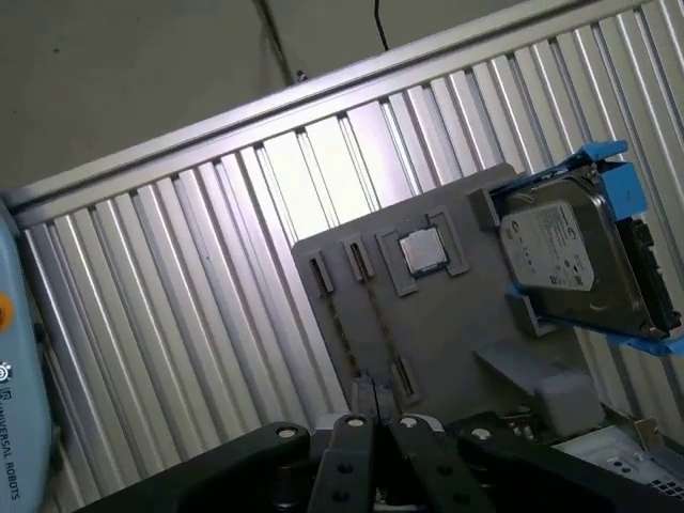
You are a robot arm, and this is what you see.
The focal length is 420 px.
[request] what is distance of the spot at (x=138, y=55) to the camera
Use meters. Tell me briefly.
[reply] Along the camera's viewing axis, the spot at (x=138, y=55) is 1.176 meters out.
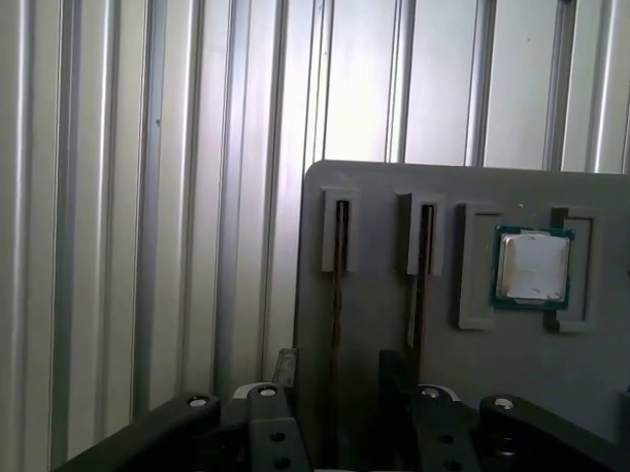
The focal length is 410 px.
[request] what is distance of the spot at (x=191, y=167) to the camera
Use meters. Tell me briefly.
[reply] Along the camera's viewing axis, the spot at (x=191, y=167) is 0.196 meters out.
